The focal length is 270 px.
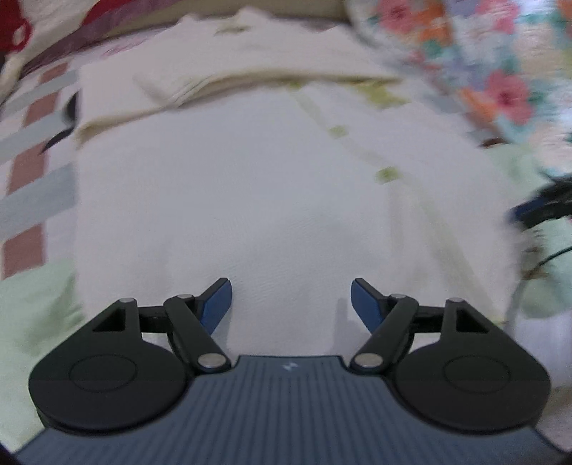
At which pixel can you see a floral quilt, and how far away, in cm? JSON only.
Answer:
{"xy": [493, 68], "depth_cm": 47.2}

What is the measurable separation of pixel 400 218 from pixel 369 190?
3.8cm

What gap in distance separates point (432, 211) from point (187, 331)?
23.6 centimetres

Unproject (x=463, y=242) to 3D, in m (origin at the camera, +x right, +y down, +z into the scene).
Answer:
(0.168, 0.016, 0.219)

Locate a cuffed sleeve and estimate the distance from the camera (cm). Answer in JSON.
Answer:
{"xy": [168, 86], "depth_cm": 26.5}

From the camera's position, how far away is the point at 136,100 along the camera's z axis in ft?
0.812

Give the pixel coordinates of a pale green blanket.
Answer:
[32,297]

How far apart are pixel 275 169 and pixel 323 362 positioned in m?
0.193

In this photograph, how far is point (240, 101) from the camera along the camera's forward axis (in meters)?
0.275

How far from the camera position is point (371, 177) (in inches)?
9.65

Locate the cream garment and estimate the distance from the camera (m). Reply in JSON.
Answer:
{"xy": [250, 200], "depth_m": 0.209}

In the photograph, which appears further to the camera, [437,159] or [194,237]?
[437,159]

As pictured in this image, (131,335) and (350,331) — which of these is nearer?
(131,335)

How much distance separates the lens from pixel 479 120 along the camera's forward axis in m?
0.455

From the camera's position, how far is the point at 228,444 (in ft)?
0.120

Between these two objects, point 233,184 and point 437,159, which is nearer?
point 233,184

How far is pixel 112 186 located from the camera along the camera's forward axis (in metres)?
0.196

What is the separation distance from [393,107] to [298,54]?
167mm

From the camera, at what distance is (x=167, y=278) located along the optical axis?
163mm

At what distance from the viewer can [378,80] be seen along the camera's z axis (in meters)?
0.381

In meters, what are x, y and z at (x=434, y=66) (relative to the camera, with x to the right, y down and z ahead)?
(0.380, -0.420, 0.534)
